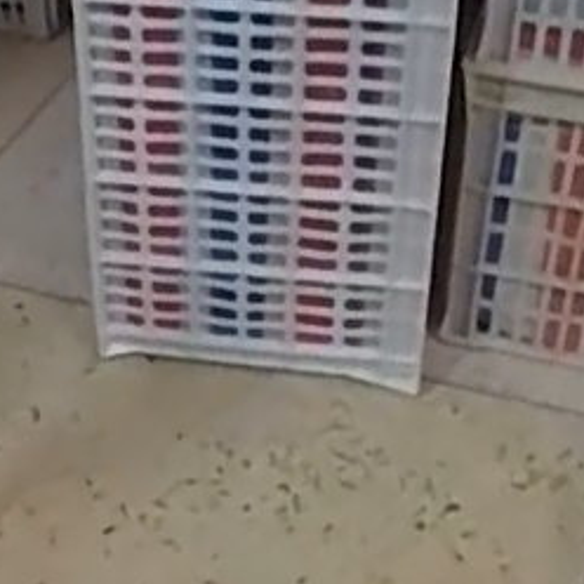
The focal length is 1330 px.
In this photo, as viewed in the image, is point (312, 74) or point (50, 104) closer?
point (312, 74)

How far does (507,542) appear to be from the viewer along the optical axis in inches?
60.02

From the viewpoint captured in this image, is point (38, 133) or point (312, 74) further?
point (38, 133)

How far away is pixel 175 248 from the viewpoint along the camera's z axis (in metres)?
1.631

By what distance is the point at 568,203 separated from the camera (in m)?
1.608

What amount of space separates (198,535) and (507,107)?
0.608 m

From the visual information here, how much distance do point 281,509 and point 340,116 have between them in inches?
18.14

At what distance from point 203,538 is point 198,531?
0.045ft

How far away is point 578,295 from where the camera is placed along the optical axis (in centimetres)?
168.7

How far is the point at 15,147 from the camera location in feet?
6.782

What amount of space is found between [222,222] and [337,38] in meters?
0.287

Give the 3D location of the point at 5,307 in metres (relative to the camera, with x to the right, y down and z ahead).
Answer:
(-0.383, 0.020, 1.788)

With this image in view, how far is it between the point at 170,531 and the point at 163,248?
33.9 cm

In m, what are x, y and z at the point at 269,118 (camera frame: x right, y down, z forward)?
(-0.025, -0.194, 1.485)

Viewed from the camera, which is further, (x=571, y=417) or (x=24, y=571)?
(x=571, y=417)

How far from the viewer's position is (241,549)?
152.3cm

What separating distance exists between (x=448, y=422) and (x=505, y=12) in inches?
20.10

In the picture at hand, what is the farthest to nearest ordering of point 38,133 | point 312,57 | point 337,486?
point 38,133 > point 337,486 > point 312,57

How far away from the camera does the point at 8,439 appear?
1612mm

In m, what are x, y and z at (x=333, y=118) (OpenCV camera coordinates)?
(0.046, -0.193, 1.478)

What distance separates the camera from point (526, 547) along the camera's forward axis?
4.982 ft

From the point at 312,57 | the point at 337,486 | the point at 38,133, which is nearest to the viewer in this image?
the point at 312,57

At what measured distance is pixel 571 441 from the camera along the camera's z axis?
5.411 feet
